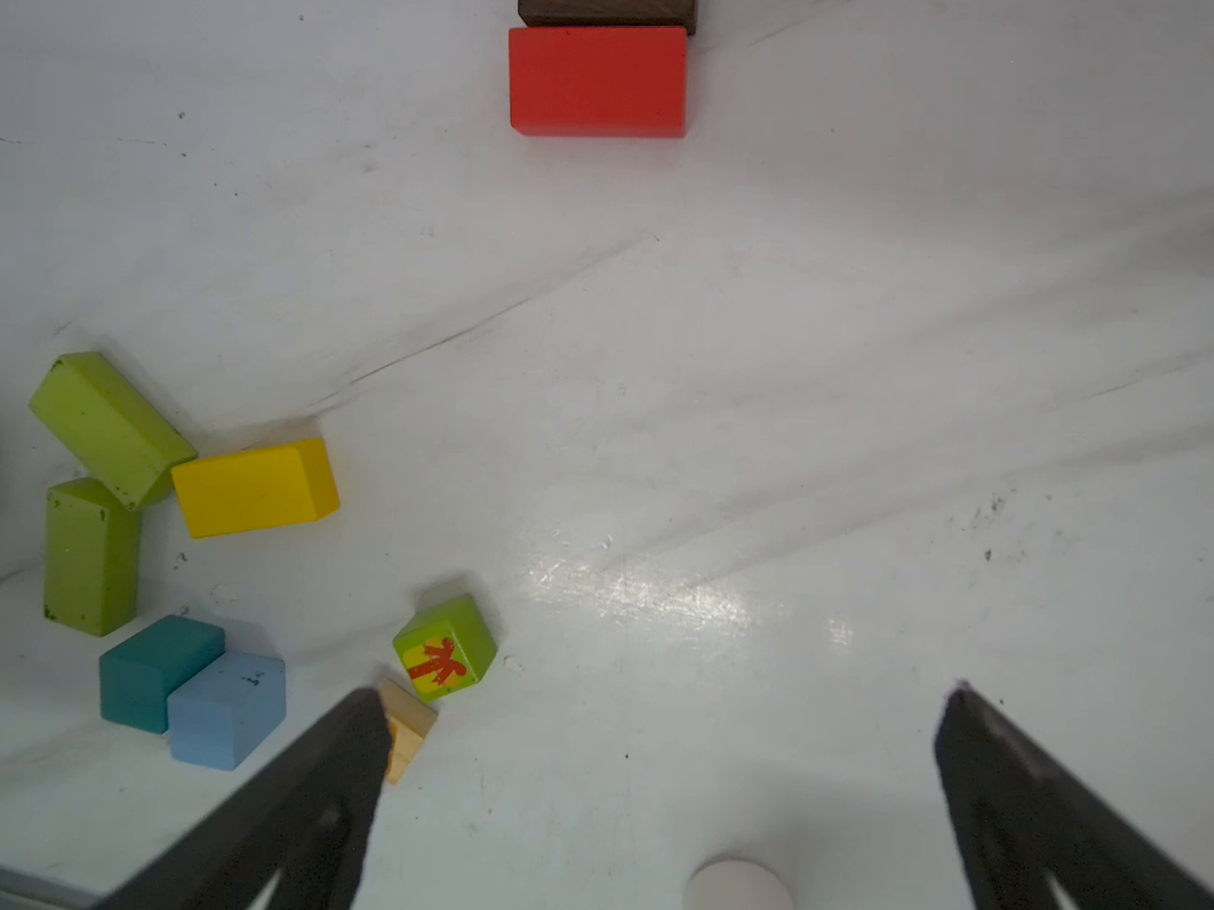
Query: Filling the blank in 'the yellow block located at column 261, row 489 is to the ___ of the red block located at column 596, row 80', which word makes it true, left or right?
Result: left
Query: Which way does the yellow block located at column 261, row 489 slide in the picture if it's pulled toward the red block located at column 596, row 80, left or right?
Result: right
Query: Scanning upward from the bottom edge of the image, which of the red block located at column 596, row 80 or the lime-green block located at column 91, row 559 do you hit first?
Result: the lime-green block
